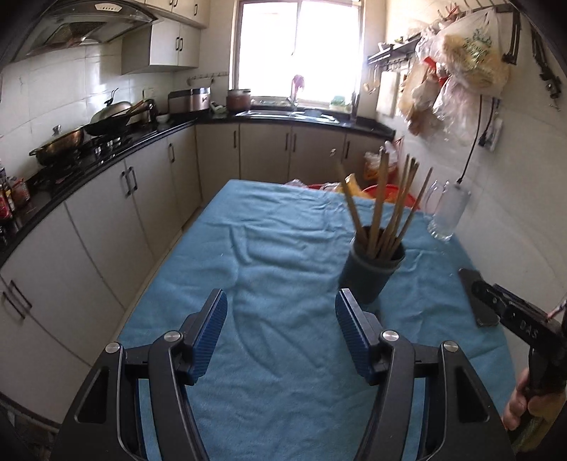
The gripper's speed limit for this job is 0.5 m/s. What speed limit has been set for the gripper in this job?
0.5 m/s
Assess if pixel (308, 421) is at a larger distance from the camera than pixel (193, 93). Yes or no?
No.
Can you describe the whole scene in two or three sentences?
This is a kitchen with pale cabinets, dark countertops and a bright window above the sink. A table stands in the middle with a dark holder full of long sticks on it, and plastic bags hang on the right wall. Black gripper fingers reach in from the bottom, and a hand holds a dark device at the right edge.
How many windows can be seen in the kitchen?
There is one window.
Does pixel (199, 258) appear deeper in the image than pixel (423, 166)? Yes or no?
No.
For the dark round holder at (370, 271) and pixel (330, 301), which is farther from the camera?
Pixel (330, 301).
Which object, pixel (257, 214) or pixel (296, 166), has more distance to the camera?
Pixel (296, 166).
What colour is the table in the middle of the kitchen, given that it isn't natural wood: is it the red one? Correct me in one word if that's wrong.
Blue
